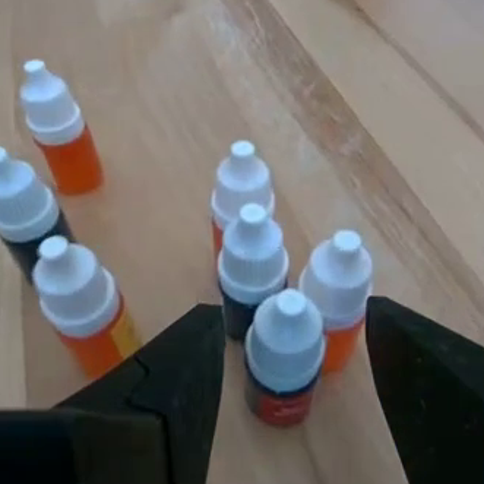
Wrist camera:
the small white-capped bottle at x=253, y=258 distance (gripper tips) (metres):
0.016
